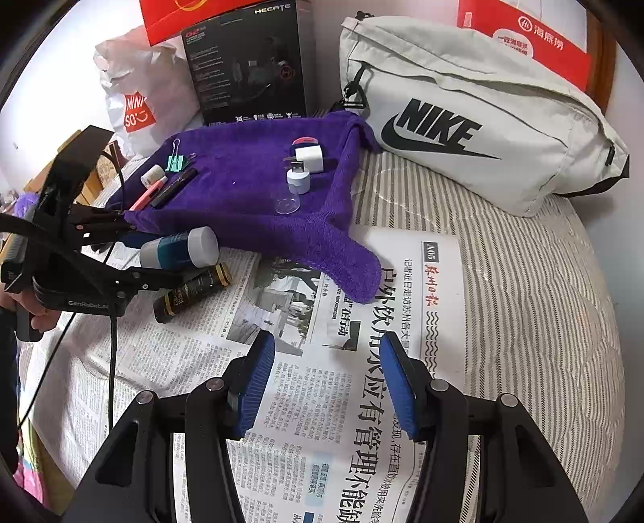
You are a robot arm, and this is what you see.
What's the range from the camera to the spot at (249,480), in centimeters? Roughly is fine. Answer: Roughly 11 cm from the viewpoint.
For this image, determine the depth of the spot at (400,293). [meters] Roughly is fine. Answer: Approximately 0.18 m.
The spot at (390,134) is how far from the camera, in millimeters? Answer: Roughly 260 mm from the viewpoint.
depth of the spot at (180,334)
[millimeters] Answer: Roughly 173 mm from the viewpoint.
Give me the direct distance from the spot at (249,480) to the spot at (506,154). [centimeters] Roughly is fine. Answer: Somewhere around 35 cm.
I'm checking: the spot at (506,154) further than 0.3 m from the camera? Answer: no
